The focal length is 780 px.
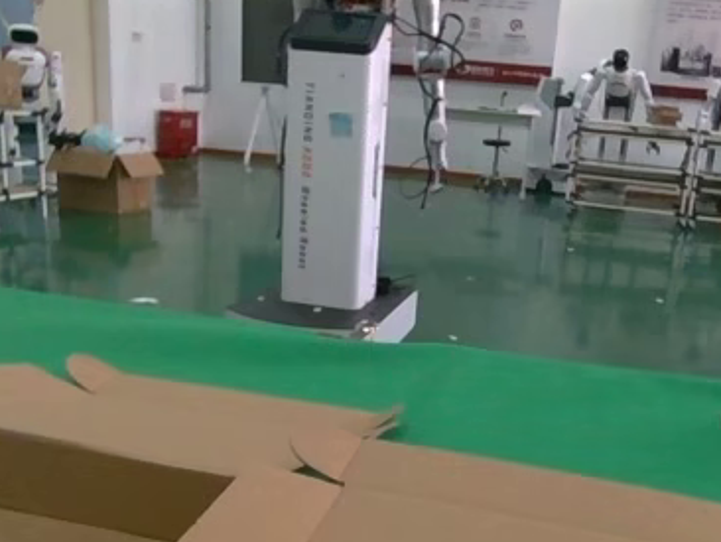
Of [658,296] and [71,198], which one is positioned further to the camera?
[71,198]

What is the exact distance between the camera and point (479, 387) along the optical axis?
720mm

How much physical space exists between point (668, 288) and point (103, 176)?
12.314ft

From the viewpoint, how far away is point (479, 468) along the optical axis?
447 millimetres

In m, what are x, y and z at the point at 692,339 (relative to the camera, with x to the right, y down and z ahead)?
(1.506, 0.309, 3.342)

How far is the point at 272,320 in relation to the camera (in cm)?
251.8

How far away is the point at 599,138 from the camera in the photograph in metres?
6.167

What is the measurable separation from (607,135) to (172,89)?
12.434 ft

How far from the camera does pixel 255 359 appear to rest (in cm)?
77.0

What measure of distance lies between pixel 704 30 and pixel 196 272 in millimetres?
4543

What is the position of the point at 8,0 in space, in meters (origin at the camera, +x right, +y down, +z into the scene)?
(-2.417, -1.866, 5.815)

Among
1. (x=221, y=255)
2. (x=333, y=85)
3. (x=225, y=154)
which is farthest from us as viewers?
(x=225, y=154)

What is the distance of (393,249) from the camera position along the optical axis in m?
4.647

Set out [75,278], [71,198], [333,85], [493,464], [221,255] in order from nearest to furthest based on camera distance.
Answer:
[493,464], [333,85], [75,278], [221,255], [71,198]

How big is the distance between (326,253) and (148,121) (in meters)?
4.758

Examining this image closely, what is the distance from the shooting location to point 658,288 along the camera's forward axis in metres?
4.138

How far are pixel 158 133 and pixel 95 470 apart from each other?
6.811 meters

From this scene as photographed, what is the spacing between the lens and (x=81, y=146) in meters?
5.559

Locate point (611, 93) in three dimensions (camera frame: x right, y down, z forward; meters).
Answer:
(2.027, -1.434, 6.126)

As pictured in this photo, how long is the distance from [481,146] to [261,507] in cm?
652.4

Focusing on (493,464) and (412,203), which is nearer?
(493,464)

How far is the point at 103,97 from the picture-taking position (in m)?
6.566

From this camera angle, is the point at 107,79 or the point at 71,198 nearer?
the point at 71,198
